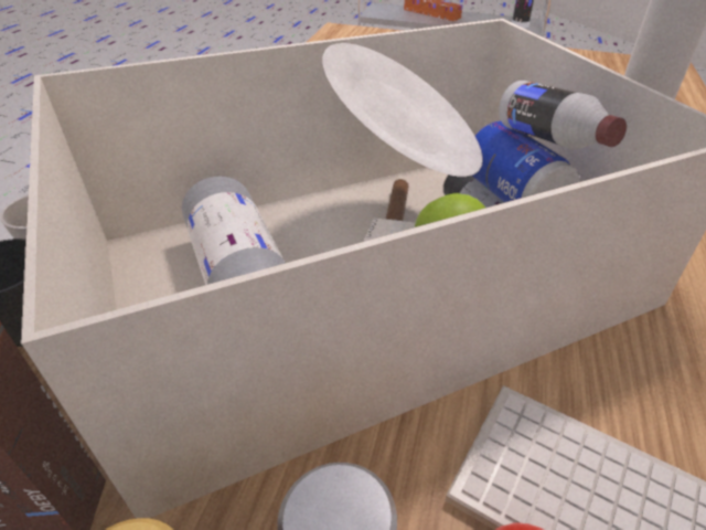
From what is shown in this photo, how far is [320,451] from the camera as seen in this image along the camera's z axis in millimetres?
470

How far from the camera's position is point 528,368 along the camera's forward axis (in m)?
0.54

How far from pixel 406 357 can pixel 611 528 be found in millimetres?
209

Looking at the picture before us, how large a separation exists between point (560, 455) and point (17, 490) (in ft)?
1.36

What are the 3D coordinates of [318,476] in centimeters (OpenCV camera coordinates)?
(-2.2, 13.8, 33.7)

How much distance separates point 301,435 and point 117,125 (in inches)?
16.57

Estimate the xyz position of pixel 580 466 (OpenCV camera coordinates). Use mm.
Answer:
(197, 174, 434)

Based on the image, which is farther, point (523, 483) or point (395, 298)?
point (523, 483)

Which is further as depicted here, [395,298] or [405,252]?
[395,298]

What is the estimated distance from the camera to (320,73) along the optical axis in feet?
2.21

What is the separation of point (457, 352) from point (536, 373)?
117 mm

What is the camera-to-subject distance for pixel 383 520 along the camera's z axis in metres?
0.32

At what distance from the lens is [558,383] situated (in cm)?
51.9

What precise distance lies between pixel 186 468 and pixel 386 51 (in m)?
0.56

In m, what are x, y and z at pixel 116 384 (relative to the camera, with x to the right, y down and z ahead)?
(-0.145, 0.074, 0.327)

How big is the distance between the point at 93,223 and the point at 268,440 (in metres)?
0.36

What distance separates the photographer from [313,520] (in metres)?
0.32

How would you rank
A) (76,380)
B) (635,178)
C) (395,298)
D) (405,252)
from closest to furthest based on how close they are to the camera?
(76,380) → (405,252) → (395,298) → (635,178)

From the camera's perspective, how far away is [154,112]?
625mm

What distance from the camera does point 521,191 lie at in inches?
23.01

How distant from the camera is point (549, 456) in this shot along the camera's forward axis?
44.2 cm

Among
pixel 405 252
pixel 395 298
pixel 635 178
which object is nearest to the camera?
pixel 405 252
